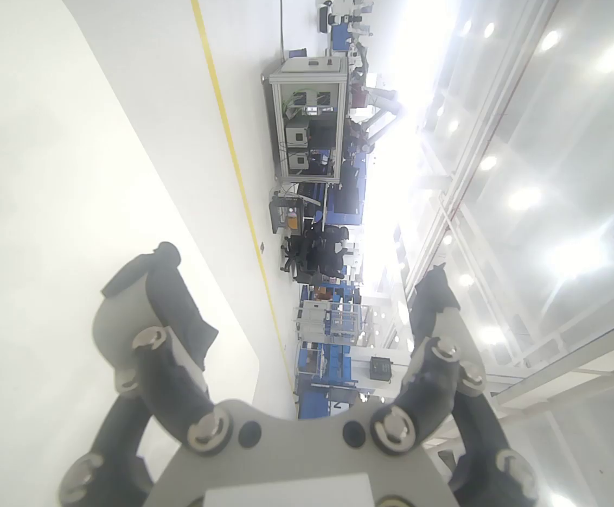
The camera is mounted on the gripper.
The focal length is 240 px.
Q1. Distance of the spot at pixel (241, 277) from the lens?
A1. About 96 inches

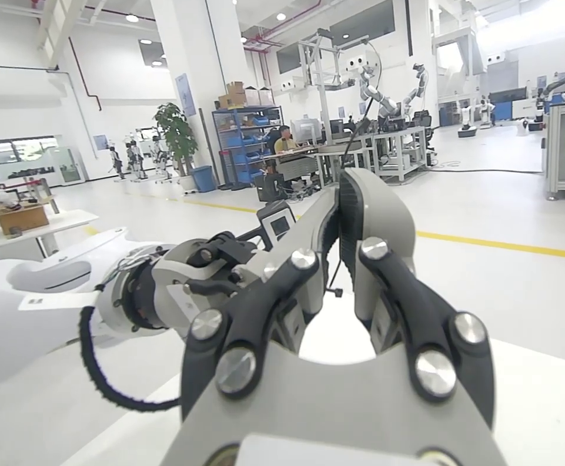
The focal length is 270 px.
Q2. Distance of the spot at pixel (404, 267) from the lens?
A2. About 3 inches

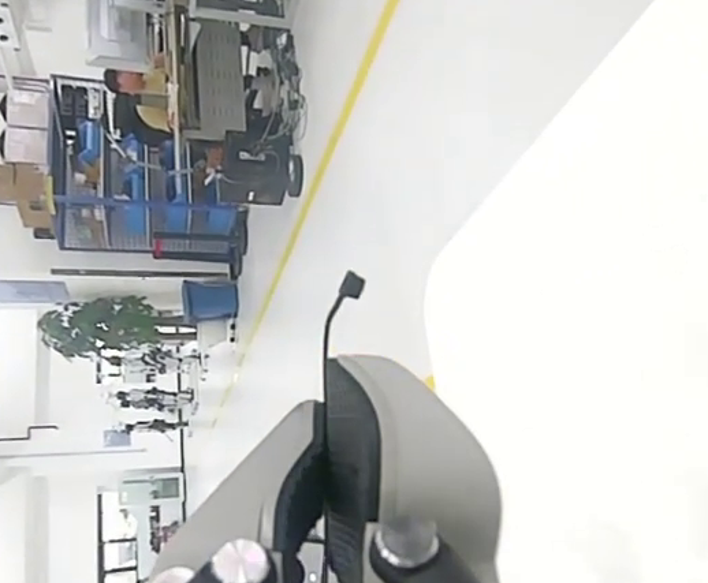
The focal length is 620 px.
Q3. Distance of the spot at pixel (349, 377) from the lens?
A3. About 4 inches

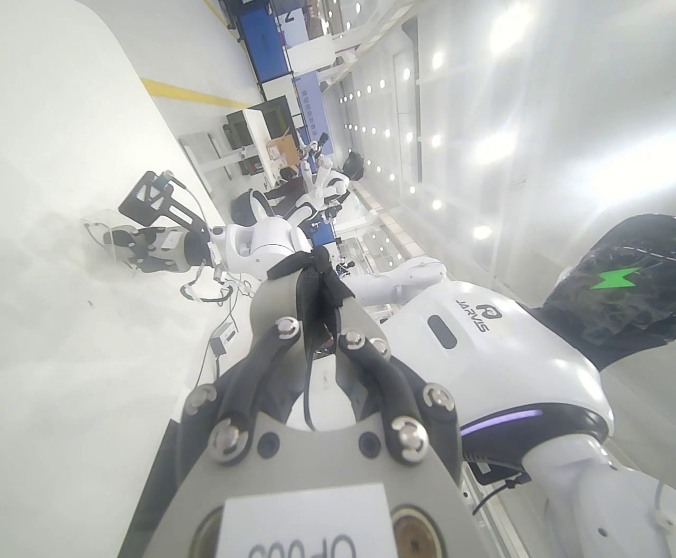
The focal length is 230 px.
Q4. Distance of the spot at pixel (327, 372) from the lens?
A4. About 18 inches

